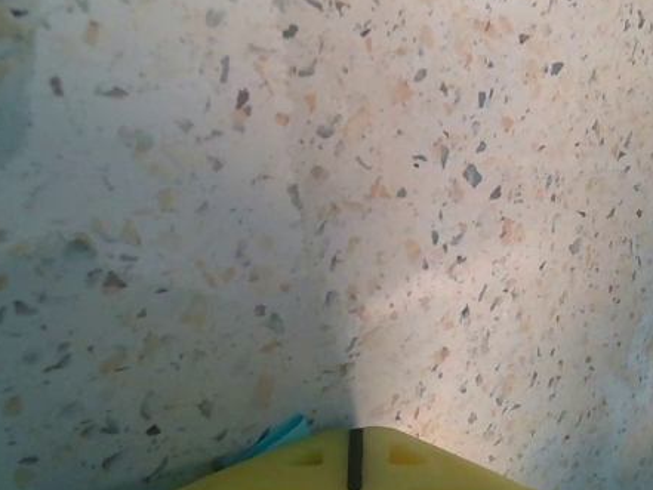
Prompt: what is distance of point (514, 200) to the camera
Tell me briefly.
Response: Approximately 10.6 centimetres.

Prompt: What's the depth to point (274, 277)? Tell me briefly.
Response: Around 7.8 centimetres.

Prompt: Can you see whether point (507, 56) or point (185, 320) is farther from the camera? Answer in a sentence.
Response: Point (507, 56) is the farther one.

Prompt: How far does point (373, 267) lie from the point of view of this shot? Tell me briefly.
Response: Depth: 8.9 centimetres.

Prompt: Along the viewing direction, how far away is point (21, 68)? Tell me briefly.
Response: Roughly 5.6 centimetres.

Prompt: how about point (18, 416), is it farther than 3 centimetres from the camera
Response: Yes.

